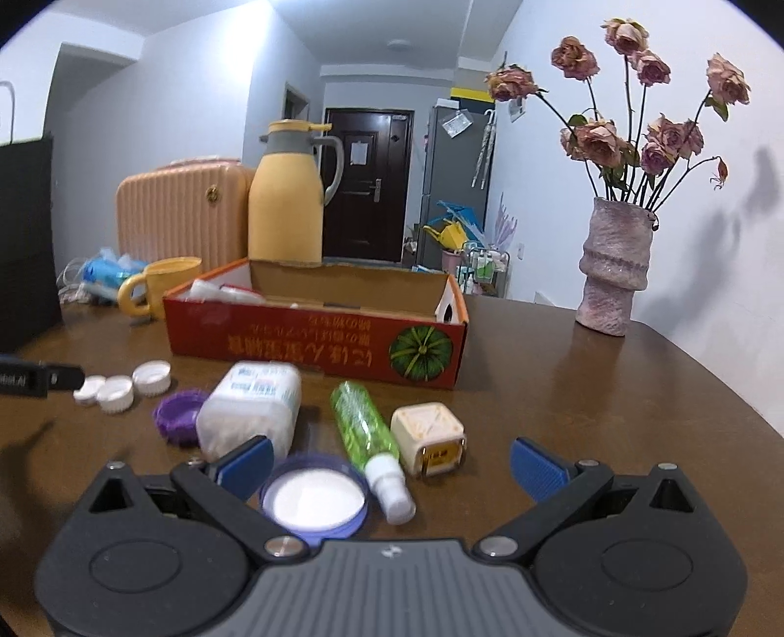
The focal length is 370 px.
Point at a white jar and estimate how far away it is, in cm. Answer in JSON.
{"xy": [257, 399], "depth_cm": 23.6}
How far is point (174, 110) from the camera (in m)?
2.175
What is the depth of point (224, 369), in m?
0.352
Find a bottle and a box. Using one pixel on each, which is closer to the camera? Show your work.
Bottle: at (368, 441), depth: about 23.4 cm
Box: at (341, 319), depth: about 33.2 cm
Compare the depths: 23.4 < 33.2
Answer: bottle
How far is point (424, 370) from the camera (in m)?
0.349
